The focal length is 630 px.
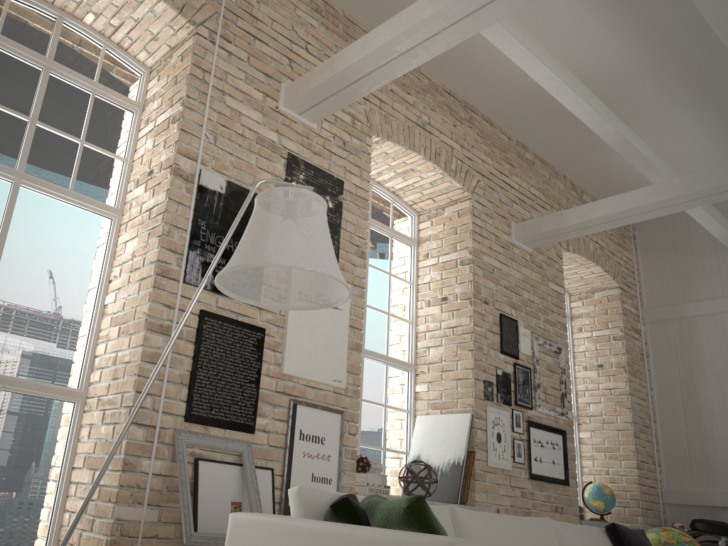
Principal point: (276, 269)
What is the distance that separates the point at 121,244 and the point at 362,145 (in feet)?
7.21

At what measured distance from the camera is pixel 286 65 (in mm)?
4882

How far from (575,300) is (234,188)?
6.06 meters

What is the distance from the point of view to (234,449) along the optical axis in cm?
381

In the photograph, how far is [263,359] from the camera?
163 inches

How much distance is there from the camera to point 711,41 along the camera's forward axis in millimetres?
5445

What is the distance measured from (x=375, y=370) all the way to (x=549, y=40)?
3322 millimetres

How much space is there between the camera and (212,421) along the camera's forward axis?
12.3 ft

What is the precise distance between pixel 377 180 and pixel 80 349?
348cm

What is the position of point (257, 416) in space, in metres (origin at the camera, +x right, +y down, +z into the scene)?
(-0.12, 0.93, 4.01)

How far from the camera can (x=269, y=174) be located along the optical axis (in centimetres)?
452

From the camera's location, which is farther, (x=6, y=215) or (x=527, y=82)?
(x=527, y=82)

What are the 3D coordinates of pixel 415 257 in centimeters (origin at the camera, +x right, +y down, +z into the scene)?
(143, -12, 651)

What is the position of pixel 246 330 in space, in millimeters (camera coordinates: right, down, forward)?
(-194, 392, 4062)

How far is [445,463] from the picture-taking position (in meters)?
5.38

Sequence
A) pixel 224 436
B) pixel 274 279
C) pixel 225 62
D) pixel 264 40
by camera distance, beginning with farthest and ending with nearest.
1. pixel 264 40
2. pixel 225 62
3. pixel 224 436
4. pixel 274 279

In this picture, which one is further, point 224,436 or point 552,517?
point 552,517

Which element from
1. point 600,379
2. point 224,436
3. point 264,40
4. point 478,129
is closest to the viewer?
point 224,436

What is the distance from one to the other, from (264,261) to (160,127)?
275cm

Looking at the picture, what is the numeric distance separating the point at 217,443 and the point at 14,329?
4.63 ft

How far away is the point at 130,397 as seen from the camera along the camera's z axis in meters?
3.52

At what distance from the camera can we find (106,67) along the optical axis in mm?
4651

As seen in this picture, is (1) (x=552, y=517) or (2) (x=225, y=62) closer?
(2) (x=225, y=62)
